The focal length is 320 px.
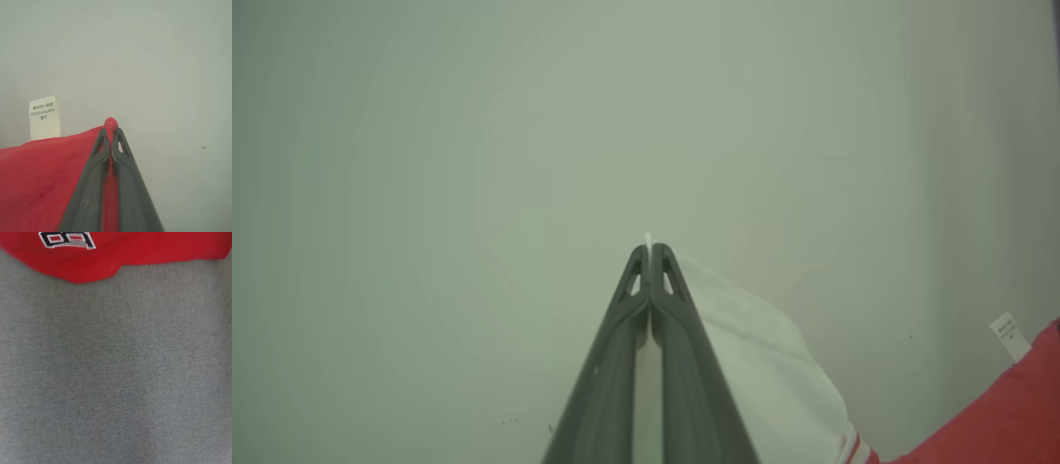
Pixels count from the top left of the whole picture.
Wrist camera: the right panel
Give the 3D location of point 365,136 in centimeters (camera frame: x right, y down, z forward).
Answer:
(-31.1, -12.2, 33.4)

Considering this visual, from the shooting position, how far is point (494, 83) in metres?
0.369

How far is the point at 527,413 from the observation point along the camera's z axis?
0.898 ft

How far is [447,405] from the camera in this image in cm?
24.5

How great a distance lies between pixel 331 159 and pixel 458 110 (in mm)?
144

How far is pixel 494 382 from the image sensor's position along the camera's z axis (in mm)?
268

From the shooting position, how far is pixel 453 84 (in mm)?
359

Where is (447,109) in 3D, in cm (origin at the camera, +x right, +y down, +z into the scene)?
(-23.1, -16.0, 35.6)

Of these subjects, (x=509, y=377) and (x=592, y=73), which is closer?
(x=509, y=377)

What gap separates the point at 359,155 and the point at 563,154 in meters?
0.220

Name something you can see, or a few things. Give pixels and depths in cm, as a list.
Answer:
- plain pale wall (491, 128): 36.5 cm

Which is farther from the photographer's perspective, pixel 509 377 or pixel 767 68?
pixel 767 68

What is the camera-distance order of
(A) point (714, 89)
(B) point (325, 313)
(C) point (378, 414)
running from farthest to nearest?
(A) point (714, 89)
(B) point (325, 313)
(C) point (378, 414)

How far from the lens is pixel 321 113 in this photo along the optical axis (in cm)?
32.7

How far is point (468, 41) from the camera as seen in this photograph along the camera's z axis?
36.4 centimetres

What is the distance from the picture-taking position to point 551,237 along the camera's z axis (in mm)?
381

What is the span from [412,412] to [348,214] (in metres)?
0.227

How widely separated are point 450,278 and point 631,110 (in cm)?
29.6
